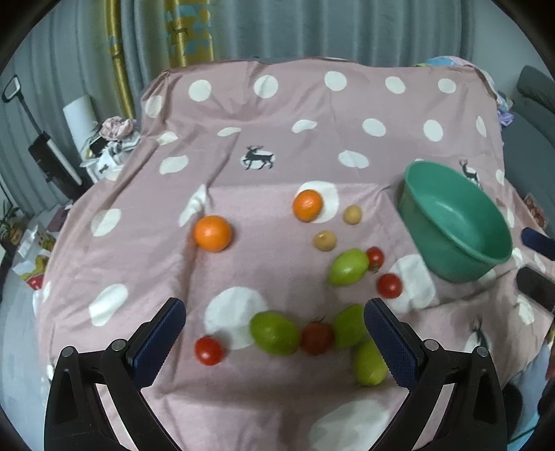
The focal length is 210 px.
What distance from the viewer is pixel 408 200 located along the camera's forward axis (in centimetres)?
22.7

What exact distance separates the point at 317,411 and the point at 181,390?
0.123 m

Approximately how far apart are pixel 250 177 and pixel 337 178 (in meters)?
0.154

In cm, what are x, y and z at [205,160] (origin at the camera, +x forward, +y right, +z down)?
(41.0, -14.8, -16.1)

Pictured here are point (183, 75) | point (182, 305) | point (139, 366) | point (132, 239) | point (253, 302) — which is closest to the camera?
point (139, 366)

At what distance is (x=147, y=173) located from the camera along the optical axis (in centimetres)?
39.4

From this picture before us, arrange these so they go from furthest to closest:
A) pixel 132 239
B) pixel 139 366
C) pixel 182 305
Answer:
1. pixel 132 239
2. pixel 182 305
3. pixel 139 366

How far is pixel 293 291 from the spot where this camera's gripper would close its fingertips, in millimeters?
104

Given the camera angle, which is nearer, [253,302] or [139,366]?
[139,366]

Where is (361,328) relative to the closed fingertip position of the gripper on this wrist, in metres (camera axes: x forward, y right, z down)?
(0.040, 0.078, 0.049)

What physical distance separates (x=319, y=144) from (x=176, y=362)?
474mm

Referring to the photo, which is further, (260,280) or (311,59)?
(311,59)

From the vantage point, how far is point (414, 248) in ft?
0.721

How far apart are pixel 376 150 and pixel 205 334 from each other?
1.619 ft

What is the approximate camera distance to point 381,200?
0.954 feet

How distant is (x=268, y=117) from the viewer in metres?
0.530

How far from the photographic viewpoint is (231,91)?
1.588ft

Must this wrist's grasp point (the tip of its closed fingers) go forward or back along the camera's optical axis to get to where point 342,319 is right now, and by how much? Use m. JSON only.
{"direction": "forward", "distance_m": 0.048}

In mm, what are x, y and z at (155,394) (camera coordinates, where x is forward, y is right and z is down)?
(133, -111, 146)

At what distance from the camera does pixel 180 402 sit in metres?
0.130

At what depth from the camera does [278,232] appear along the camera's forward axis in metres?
0.288

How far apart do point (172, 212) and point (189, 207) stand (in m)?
0.057

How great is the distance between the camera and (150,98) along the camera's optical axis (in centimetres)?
44.8

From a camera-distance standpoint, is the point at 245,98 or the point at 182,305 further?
the point at 245,98

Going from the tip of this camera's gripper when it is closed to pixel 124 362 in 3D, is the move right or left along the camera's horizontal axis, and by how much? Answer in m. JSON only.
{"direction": "left", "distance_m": 0.054}

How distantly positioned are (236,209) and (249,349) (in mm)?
190

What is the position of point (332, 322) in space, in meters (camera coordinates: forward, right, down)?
(0.203, 0.058, 0.088)
